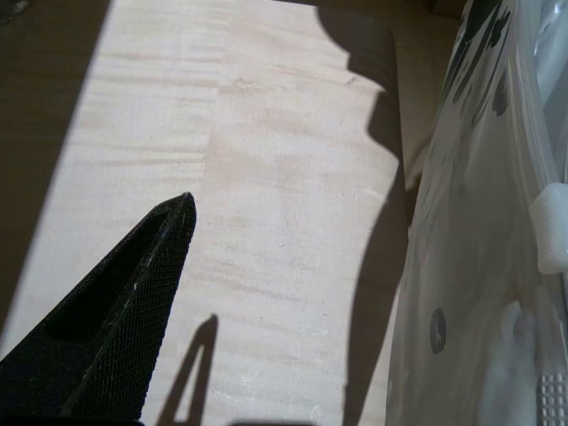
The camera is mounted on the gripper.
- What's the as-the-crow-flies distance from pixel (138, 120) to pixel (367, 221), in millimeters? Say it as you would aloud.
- one hundred fifty-three millimetres
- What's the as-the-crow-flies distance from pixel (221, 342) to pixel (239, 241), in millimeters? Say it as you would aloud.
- fifty-seven millimetres
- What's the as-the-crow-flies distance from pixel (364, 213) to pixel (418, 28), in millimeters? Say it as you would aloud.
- one thousand three hundred forty-one millimetres
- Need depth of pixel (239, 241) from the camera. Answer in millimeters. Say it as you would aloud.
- two hundred fifty-six millimetres
